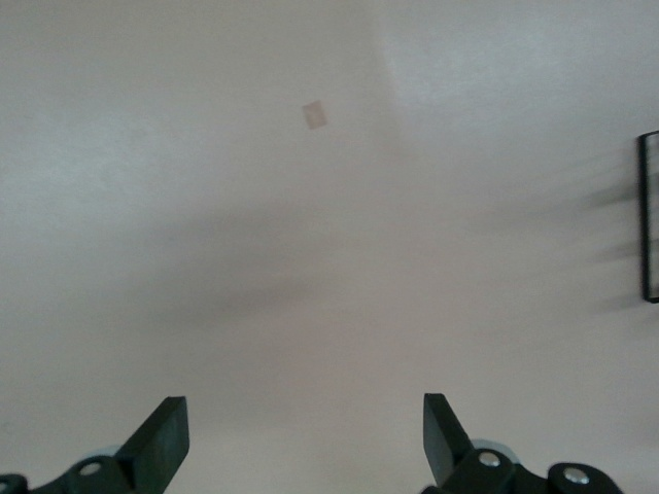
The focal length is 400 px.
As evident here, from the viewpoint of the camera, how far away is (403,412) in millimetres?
597

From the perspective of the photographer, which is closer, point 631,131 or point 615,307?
point 631,131

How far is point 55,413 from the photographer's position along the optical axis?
616mm

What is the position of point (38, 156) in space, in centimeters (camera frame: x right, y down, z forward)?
(-38.0, -12.2, 51.0)

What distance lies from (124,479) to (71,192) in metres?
0.530

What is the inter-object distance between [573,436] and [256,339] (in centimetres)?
49.9

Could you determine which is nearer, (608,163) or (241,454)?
(608,163)

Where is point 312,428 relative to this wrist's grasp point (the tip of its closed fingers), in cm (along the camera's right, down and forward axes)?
(-2.1, 21.0, 44.5)

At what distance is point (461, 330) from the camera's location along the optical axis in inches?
21.99

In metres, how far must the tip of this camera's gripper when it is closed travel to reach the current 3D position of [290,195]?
0.378

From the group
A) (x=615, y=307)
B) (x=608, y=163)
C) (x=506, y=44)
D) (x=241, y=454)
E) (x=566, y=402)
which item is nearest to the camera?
(x=506, y=44)

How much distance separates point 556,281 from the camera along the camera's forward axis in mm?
535

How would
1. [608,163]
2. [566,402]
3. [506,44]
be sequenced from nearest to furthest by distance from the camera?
[506,44] → [608,163] → [566,402]

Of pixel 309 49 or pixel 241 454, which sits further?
pixel 241 454

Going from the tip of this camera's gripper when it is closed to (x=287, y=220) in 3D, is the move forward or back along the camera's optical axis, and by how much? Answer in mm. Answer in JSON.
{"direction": "forward", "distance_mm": 360}

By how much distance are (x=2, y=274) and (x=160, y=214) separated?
250 millimetres

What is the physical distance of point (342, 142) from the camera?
0.495m

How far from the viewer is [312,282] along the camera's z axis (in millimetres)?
546

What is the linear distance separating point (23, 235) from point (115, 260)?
0.129 metres

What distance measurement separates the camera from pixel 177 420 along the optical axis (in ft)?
0.463

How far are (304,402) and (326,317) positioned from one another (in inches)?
5.69

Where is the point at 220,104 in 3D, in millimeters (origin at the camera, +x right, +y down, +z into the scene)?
(-137, -180, 487)

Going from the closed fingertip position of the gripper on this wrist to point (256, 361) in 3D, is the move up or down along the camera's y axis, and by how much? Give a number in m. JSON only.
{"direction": "down", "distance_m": 0.099}

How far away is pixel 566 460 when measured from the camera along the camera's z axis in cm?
63.6

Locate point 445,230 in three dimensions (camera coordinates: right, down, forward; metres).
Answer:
(0.147, -0.028, 0.521)

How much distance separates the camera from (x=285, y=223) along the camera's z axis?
525mm

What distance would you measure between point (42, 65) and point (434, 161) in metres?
0.492
